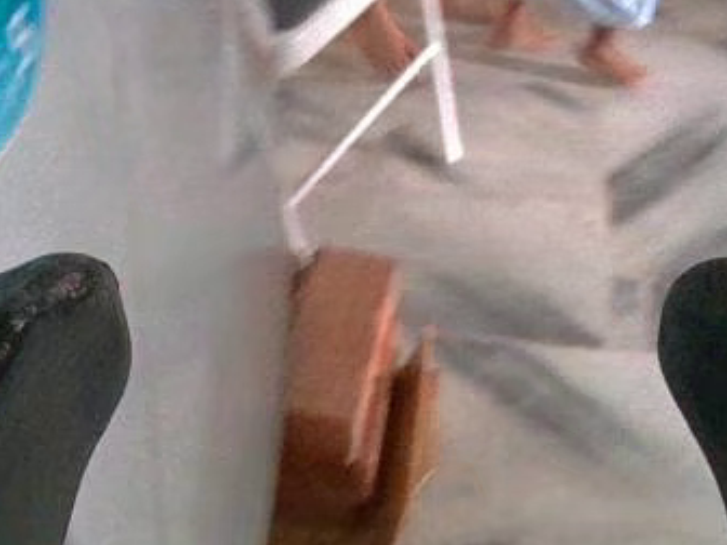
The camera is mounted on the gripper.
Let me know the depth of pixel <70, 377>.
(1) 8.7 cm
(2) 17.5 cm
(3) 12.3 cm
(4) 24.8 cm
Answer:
(1)
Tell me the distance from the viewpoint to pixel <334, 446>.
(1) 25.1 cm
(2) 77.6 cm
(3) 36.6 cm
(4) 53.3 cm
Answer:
(2)
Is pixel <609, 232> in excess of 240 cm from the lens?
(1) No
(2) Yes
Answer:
(1)
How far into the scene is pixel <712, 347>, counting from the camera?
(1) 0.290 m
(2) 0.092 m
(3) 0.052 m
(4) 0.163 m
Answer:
(2)
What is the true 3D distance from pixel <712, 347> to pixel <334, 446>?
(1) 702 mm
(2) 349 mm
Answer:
(1)
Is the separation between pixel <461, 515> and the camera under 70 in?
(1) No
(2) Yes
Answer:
(2)
